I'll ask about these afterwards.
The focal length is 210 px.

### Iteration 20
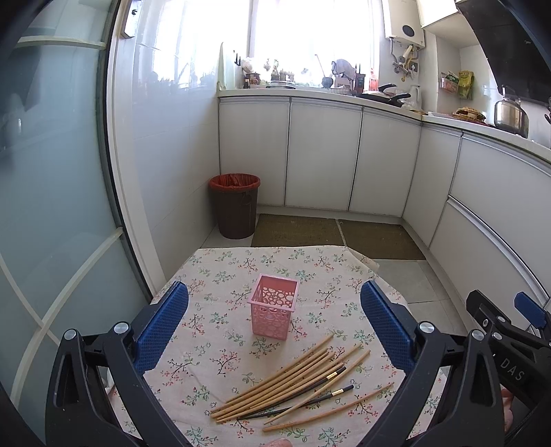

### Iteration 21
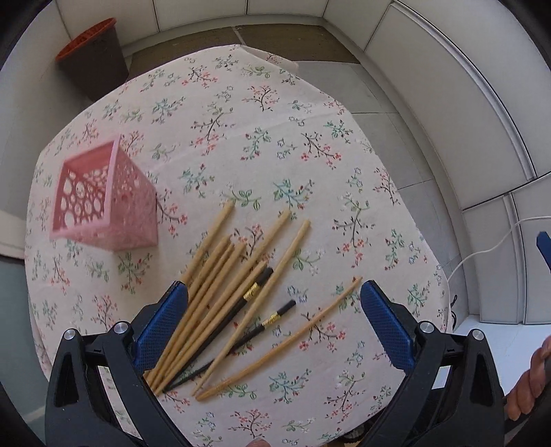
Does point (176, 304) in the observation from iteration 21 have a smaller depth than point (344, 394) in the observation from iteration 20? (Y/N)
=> Y.
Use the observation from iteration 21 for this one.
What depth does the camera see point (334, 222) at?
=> 237 mm.

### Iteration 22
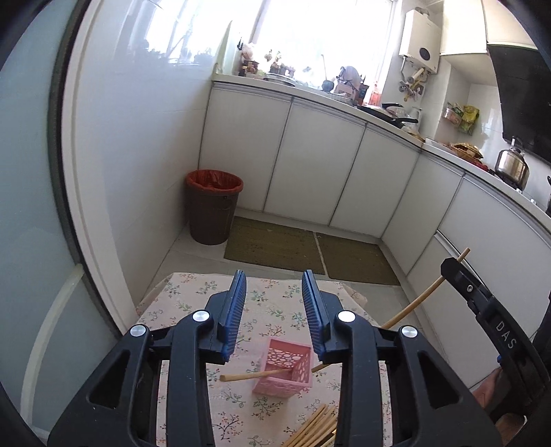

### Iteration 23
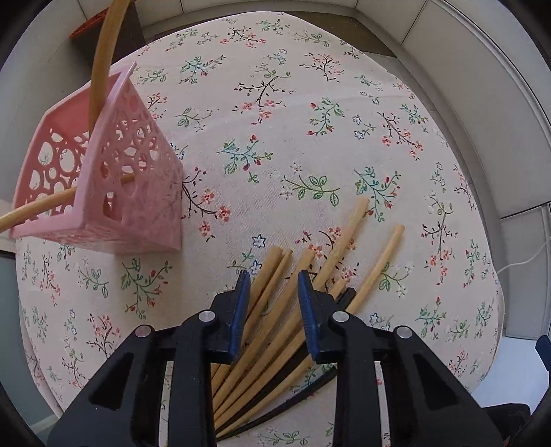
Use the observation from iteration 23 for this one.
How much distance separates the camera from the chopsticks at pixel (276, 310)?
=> 134 mm.

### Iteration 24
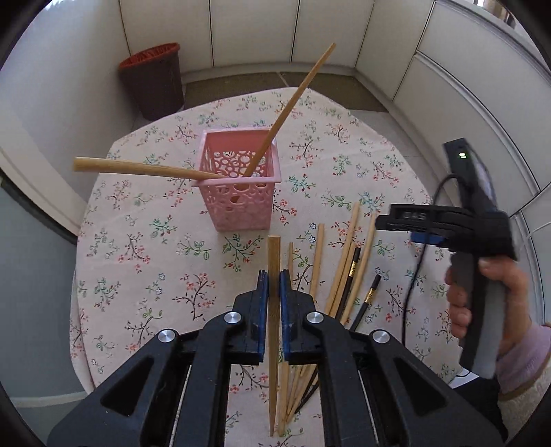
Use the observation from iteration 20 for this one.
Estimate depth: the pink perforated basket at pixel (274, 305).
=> 322 mm.
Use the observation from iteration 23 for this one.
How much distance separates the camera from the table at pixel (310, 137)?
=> 164 mm.

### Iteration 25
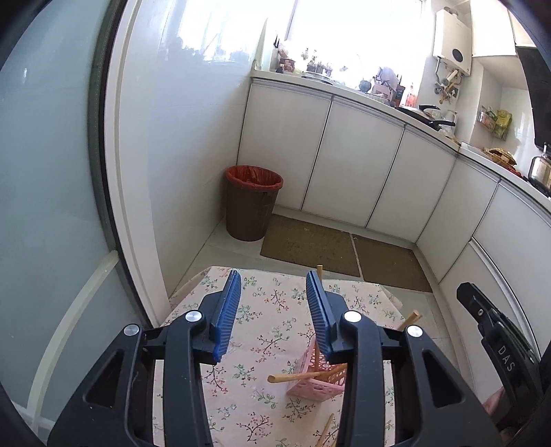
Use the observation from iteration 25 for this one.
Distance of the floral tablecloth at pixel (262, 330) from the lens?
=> 376 mm.
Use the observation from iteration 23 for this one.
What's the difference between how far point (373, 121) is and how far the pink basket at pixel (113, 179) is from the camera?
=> 113 mm.
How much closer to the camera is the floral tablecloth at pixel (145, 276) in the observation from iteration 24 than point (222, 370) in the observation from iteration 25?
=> 64 mm.
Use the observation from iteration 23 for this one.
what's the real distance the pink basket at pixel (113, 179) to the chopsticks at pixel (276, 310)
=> 120 mm.
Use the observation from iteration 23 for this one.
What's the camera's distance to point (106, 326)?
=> 122 mm.
